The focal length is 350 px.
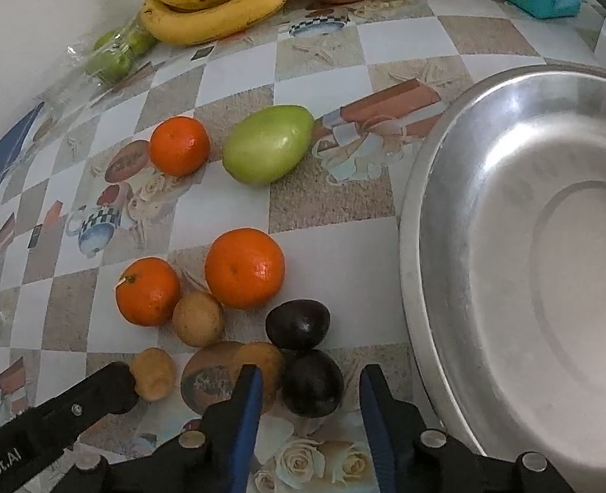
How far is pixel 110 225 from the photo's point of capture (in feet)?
0.764

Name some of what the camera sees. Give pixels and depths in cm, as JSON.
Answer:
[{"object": "green fruit", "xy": [268, 152], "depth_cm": 17.1}, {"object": "steel bowl", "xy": [428, 259], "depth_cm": 12.5}]

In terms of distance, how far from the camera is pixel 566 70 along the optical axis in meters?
0.134

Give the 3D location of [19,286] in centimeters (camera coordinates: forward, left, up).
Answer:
(25.5, 27.9, -2.9)

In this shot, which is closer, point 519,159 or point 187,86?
point 519,159

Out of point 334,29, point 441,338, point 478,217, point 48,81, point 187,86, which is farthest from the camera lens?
point 48,81

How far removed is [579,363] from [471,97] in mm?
133

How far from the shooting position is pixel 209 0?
0.270m

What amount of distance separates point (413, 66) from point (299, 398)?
0.701 feet

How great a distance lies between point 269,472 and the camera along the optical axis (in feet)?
0.429

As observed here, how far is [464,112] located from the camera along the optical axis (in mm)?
142

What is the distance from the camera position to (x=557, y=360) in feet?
0.376

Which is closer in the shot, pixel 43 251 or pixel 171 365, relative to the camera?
pixel 171 365

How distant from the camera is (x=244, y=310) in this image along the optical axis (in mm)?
170

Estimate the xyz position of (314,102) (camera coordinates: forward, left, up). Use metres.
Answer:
(0.214, -0.007, 0.095)

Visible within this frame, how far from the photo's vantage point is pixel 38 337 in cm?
21.7

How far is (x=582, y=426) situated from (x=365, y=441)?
0.100 meters

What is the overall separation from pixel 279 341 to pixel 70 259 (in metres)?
0.207
